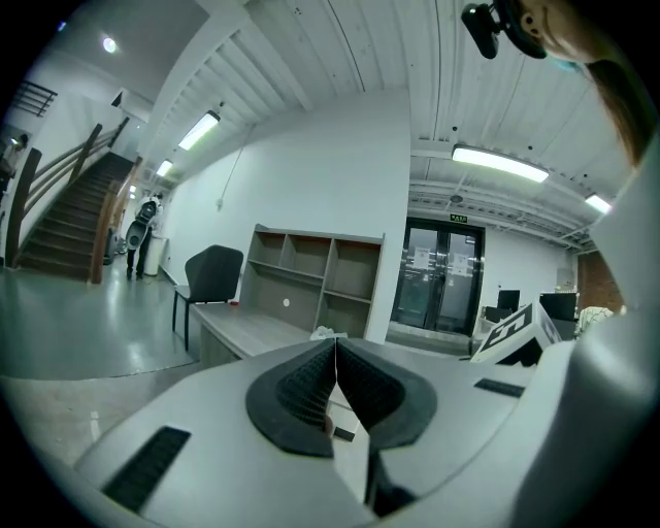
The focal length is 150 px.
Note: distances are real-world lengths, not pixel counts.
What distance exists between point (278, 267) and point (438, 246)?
11.261 ft

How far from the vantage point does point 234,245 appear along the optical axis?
1.327m

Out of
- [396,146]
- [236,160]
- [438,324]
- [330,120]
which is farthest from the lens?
[438,324]

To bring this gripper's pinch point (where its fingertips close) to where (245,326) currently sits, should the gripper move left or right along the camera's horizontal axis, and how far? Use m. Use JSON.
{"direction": "left", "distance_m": 0.457}

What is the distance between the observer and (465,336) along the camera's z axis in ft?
8.080

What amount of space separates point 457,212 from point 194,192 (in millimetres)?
4898

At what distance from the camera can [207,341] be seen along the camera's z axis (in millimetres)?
751

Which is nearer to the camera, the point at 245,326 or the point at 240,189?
the point at 245,326

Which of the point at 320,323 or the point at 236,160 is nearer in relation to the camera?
the point at 320,323

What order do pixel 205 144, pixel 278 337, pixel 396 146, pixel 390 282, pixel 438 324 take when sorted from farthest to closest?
pixel 438 324, pixel 205 144, pixel 396 146, pixel 390 282, pixel 278 337

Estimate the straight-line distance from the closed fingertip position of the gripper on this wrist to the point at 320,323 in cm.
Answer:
73.9

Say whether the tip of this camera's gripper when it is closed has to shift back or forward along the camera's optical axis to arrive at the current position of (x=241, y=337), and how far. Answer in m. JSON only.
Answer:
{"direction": "forward", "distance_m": 0.485}

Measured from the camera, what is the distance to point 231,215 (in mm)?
1423

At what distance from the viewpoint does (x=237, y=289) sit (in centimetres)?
123.6

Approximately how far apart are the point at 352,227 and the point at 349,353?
86.8 centimetres

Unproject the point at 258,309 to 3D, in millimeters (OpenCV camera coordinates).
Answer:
(-529, 345, 1035)

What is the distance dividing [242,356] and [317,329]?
1.223ft

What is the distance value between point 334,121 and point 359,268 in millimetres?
1311

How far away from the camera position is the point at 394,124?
89.0cm

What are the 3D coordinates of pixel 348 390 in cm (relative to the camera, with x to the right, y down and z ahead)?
(1.2, 9.1, 9.2)

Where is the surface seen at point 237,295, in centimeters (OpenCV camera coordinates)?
(-82.8, 29.4, 123.4)

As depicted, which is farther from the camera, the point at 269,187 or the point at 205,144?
the point at 205,144

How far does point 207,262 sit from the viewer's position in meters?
0.847

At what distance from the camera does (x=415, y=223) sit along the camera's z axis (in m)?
3.248

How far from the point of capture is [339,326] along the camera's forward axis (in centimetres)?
84.3

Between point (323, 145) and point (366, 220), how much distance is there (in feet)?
2.547

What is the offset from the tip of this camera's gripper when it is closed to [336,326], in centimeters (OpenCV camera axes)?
(2.0, 31.4, 73.9)
